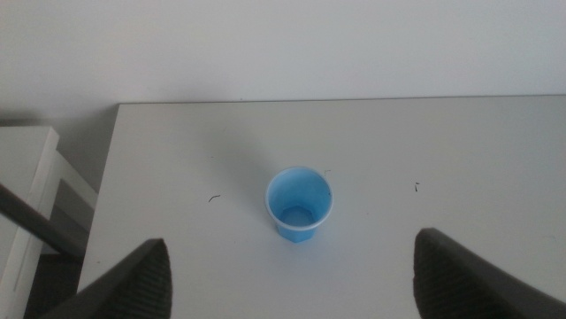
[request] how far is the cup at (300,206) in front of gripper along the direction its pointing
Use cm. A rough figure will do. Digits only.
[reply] 33
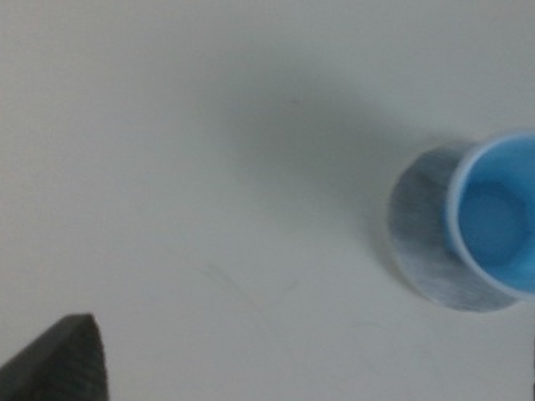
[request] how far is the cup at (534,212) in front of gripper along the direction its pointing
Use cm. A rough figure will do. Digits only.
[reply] 21
